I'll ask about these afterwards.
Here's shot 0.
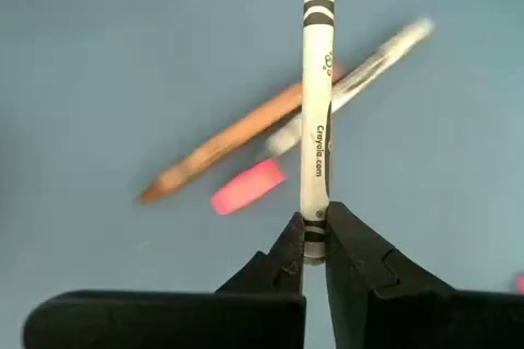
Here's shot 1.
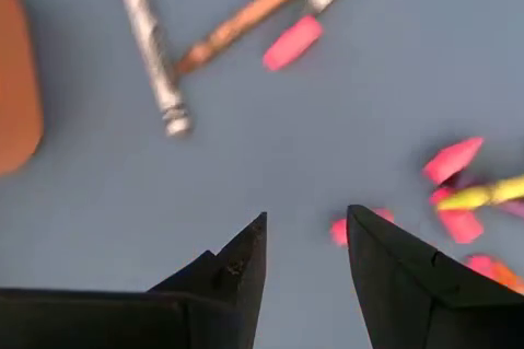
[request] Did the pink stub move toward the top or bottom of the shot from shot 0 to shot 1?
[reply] Top
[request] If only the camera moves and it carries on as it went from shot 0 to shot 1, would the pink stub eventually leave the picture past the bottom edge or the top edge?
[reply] The top edge
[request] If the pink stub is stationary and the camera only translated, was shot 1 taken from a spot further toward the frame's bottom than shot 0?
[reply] Yes
